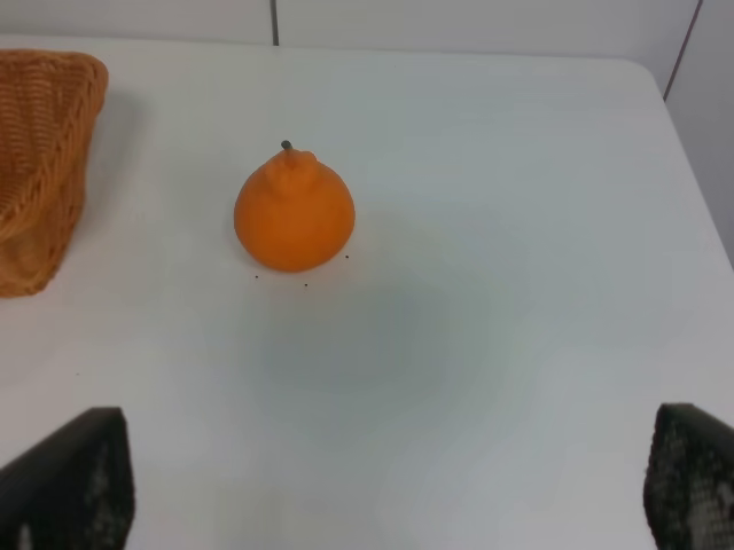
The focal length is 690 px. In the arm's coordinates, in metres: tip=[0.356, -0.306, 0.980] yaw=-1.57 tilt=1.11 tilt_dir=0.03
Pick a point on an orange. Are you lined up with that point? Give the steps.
Orange: at (294, 212)
Where the gripper would land if lowered straight down: below the picture
Error right in the picture ≈ -0.060 m
Error up in the picture ≈ 0.269 m
Picture right, in the arm's axes = (cos(yaw), sin(yaw)) = (cos(-1.57), sin(-1.57)) = (0.001, -1.000)
Picture up, in the arm's axes = (-sin(yaw), cos(yaw)) = (1.000, 0.001)
Move = error right × picture right + error up × picture up = -0.060 × (0.001, -1.000) + 0.269 × (1.000, 0.001) = (0.269, 0.060) m
Target = tip + move = (0.356, -0.306) + (0.269, 0.060) = (0.625, -0.246) m
Length of the move = √(0.269² + 0.060²) = 0.276 m
Lined up (within 0.02 m)? 0.276 ≥ 0.02, so no
